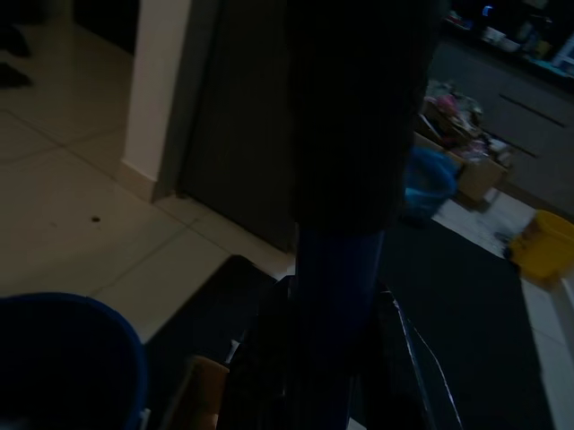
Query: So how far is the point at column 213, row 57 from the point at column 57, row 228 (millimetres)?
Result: 631
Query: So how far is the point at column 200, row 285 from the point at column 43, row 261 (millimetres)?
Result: 388
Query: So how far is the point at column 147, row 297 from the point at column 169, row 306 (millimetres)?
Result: 61
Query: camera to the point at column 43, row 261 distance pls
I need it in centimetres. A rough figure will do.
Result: 90
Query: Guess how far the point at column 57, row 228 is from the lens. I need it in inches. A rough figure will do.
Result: 38
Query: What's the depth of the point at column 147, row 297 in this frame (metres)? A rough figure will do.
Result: 0.92
